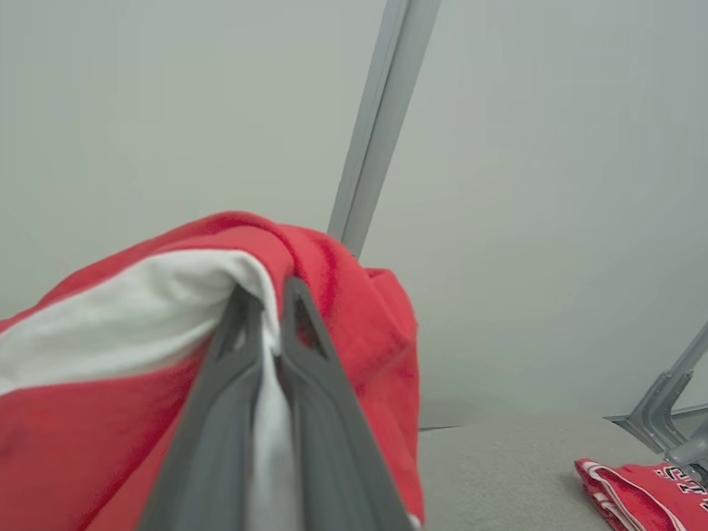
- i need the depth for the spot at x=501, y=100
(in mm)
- 581 millimetres
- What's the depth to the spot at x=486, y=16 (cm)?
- 52 centimetres
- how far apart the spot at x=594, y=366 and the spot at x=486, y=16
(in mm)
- 784 millimetres
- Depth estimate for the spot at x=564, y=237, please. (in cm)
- 78 centimetres
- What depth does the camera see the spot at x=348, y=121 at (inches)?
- 20 inches
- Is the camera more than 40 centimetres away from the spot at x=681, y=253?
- yep
